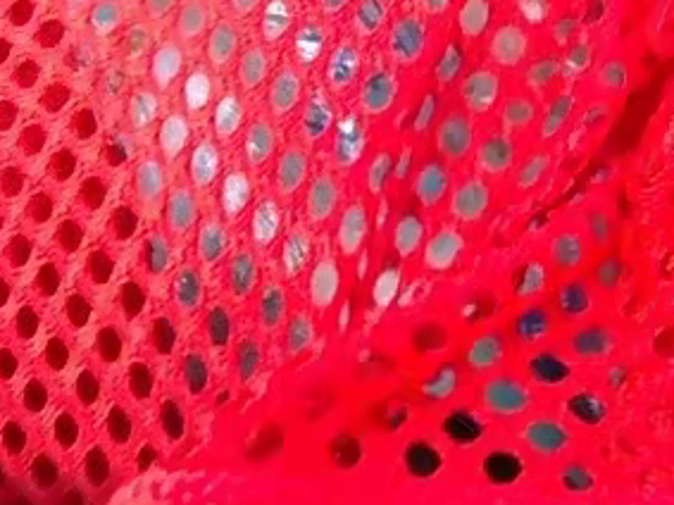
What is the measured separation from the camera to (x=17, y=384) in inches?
3.32

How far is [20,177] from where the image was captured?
89mm

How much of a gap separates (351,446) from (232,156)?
29 mm

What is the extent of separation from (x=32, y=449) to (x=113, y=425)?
0.012 m

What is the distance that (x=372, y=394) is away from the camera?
75 mm

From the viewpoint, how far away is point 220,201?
8.5 cm

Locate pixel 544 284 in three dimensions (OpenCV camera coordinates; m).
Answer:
(0.017, 0.003, 0.075)

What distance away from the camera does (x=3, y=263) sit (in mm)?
87

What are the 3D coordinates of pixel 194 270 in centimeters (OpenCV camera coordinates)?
(-1.3, 0.2, 8.5)

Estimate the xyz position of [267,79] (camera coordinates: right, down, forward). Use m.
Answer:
(-0.006, -0.016, 0.086)

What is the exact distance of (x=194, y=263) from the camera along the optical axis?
85mm

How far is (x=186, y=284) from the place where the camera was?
0.085 m

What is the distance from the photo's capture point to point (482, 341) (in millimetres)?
75

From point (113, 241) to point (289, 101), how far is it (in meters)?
0.021

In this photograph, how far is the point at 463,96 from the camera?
8.1 centimetres
